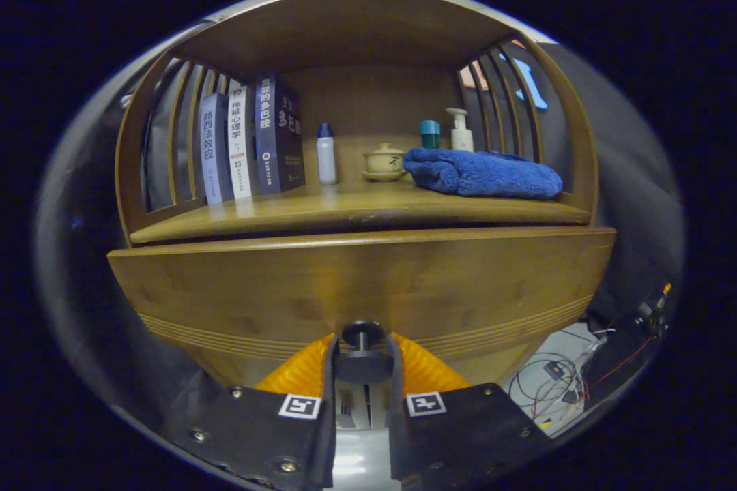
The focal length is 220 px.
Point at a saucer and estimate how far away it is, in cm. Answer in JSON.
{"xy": [375, 176], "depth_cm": 38.0}
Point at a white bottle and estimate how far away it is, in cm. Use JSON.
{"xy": [460, 134], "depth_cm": 35.8}
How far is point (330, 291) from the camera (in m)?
0.137
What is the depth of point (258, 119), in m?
0.276
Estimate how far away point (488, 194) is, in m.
0.193
